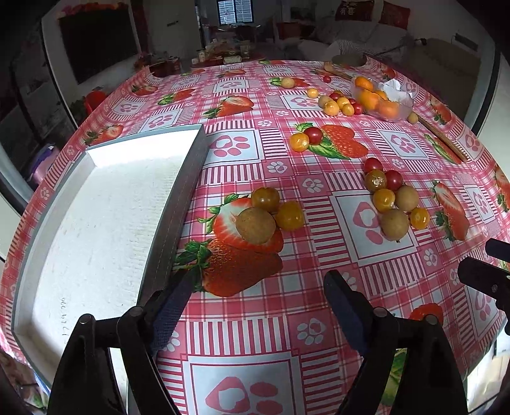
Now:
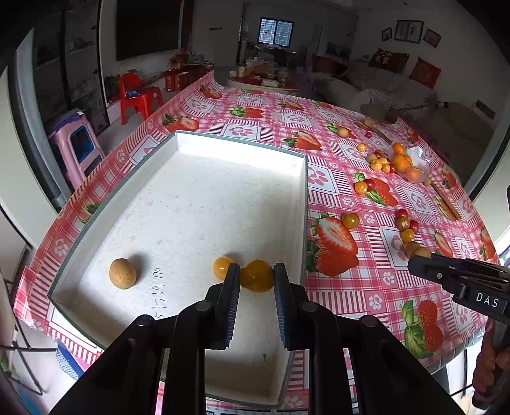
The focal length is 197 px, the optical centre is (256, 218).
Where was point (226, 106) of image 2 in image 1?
[157, 98]
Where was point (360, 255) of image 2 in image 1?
[286, 252]
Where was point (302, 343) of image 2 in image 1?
on the gripper
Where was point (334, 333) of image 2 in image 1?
on the gripper
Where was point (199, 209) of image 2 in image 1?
[93, 229]
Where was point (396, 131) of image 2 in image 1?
[367, 71]
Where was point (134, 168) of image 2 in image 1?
[49, 204]
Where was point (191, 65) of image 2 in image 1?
[155, 65]
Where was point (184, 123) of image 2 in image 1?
[109, 133]
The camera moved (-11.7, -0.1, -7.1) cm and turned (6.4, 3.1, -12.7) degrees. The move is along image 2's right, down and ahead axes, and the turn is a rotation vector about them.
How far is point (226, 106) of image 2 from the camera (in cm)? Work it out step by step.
Match in image 1: (157, 98)
Lens distortion: too large to triangulate
Estimated depth ≈ 46.4 cm
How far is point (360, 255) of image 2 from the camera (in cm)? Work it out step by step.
Match in image 1: (286, 252)
Lens distortion: too large to triangulate
Estimated depth ≈ 20.9 cm
